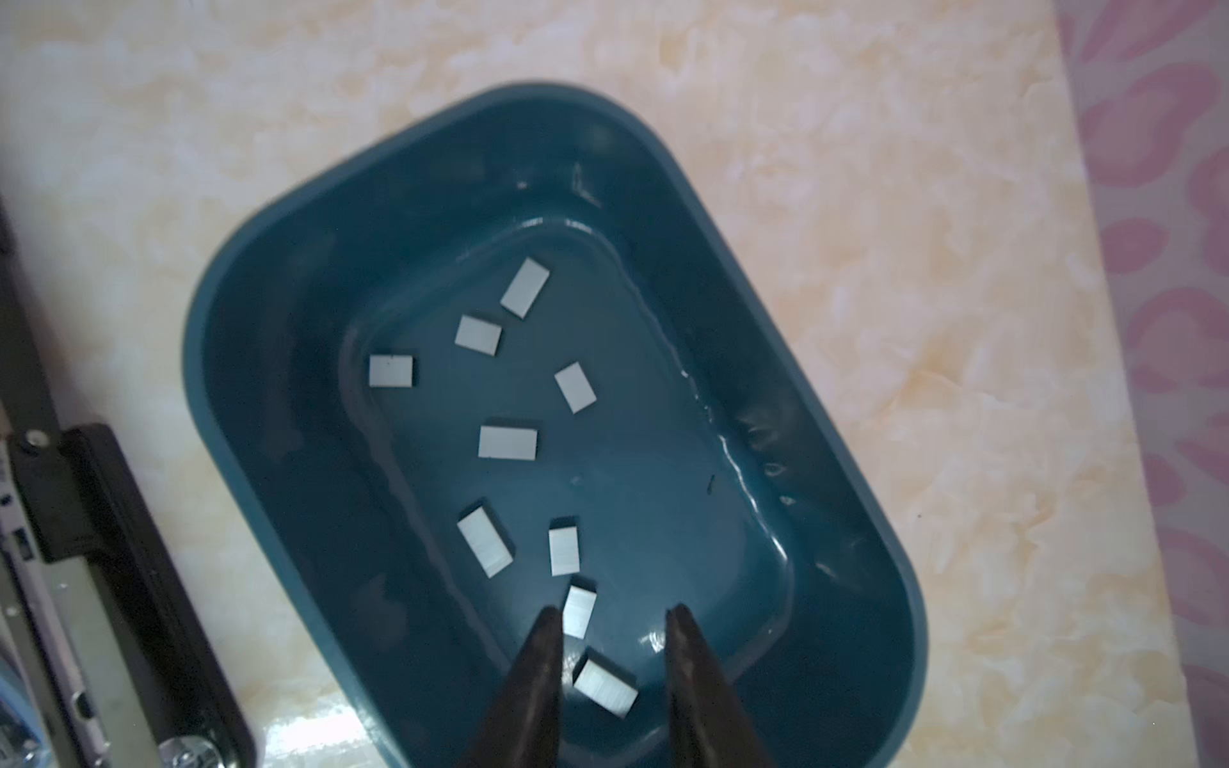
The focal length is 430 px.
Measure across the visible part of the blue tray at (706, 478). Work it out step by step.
Actual span ≈ 16.4 cm
Opposite edges: (312, 633), (794, 361)
Span in the image = √((794 - 312)² + (633 - 361)²) = 553 px
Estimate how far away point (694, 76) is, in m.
0.22
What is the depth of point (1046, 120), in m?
0.25
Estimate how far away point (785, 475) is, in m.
0.18
